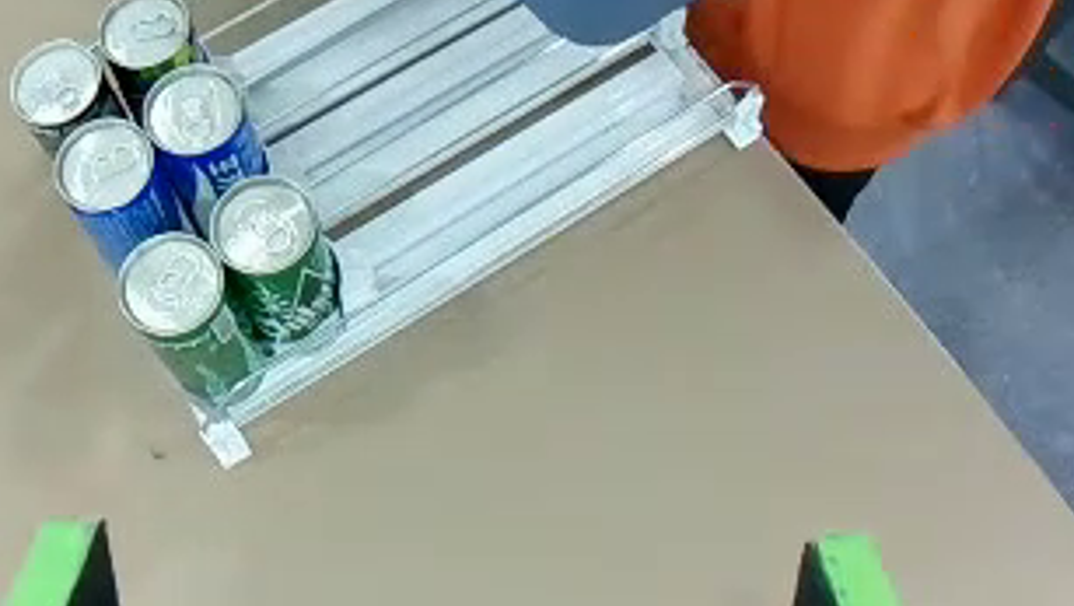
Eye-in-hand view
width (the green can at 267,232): 5 cm
